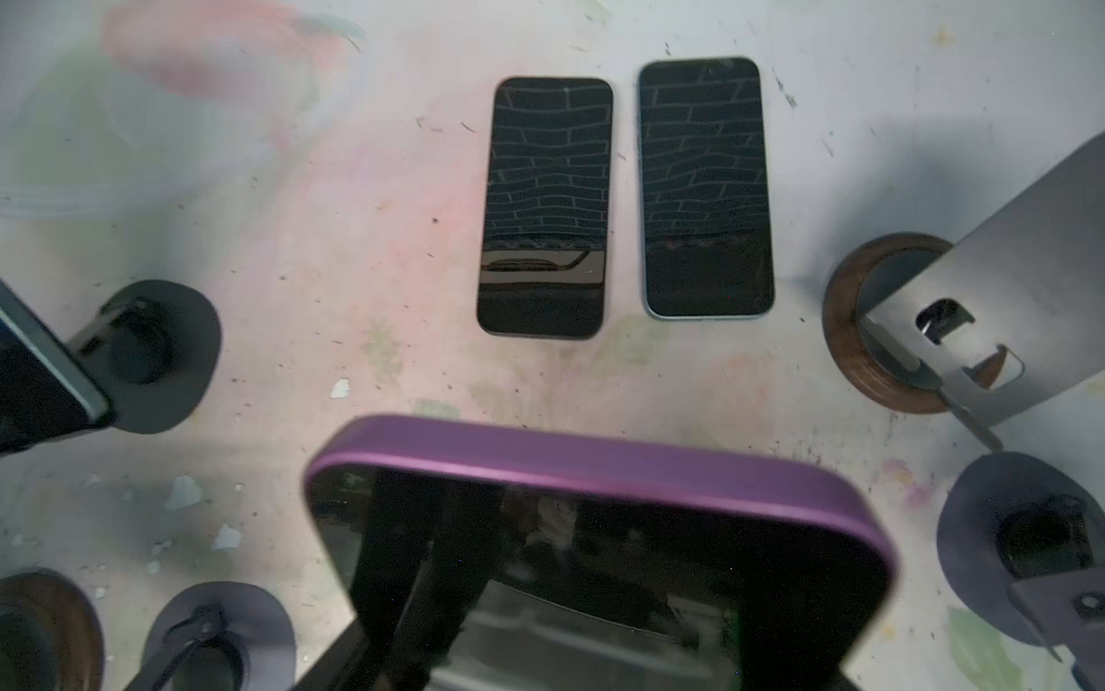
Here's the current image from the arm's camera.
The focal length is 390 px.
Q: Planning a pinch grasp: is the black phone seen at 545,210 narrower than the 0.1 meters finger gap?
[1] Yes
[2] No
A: 1
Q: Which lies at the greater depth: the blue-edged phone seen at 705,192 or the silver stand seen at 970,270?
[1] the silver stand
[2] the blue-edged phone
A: 2
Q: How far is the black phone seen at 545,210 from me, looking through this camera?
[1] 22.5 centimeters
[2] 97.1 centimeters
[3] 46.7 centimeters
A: 1
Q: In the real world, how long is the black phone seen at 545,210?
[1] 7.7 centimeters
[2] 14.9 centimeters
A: 2
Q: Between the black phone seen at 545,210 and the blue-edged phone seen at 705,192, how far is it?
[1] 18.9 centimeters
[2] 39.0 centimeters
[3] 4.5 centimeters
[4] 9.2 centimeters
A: 4
